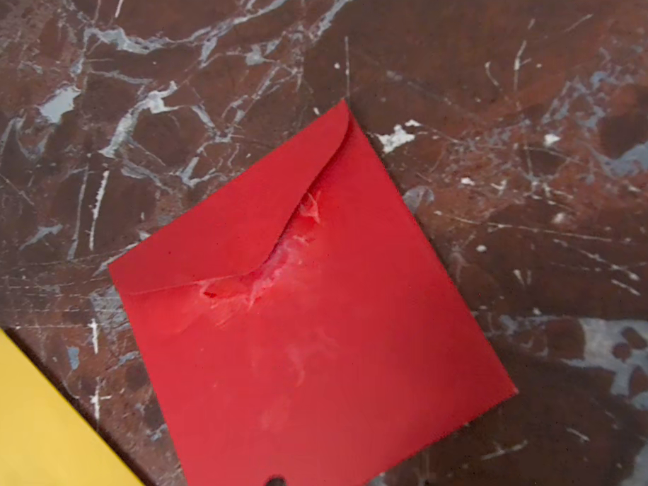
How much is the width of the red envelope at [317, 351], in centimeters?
10.9 cm.
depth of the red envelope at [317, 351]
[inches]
6.3 in.
